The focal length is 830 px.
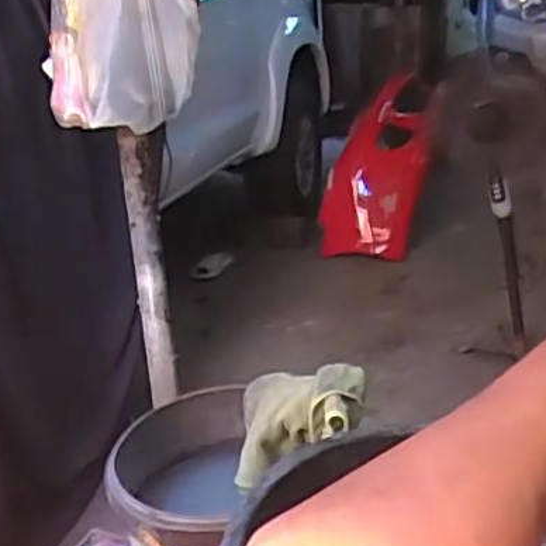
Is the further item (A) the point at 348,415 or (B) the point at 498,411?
(A) the point at 348,415

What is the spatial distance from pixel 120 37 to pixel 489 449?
1204 mm

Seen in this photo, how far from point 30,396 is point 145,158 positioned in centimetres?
79.0

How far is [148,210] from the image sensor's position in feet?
5.500

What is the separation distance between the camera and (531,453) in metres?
0.261

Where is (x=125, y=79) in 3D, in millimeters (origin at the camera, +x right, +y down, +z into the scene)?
(-242, -319, 1374)

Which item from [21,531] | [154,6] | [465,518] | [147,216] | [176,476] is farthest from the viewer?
[21,531]

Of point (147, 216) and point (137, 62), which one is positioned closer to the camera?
point (137, 62)

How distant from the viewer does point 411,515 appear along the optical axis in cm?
24.8

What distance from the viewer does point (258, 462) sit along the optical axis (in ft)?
2.873

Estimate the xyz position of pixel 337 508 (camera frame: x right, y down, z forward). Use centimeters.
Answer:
(2.0, 7.3, 25.9)

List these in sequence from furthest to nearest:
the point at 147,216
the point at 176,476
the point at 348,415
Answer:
1. the point at 147,216
2. the point at 176,476
3. the point at 348,415

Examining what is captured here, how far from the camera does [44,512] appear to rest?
2112 millimetres

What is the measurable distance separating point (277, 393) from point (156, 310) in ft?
3.072

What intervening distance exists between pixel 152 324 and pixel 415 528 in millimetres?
1580

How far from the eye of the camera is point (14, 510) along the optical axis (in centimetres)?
203.8

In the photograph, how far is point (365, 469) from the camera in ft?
0.896

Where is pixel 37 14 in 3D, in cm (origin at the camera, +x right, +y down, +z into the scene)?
(-63.1, -69.3, 224.4)

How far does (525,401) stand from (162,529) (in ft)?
1.742

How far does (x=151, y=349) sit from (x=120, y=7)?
77.9cm

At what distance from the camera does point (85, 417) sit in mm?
2267

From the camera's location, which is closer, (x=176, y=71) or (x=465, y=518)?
(x=465, y=518)

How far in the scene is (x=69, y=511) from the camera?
7.190 feet
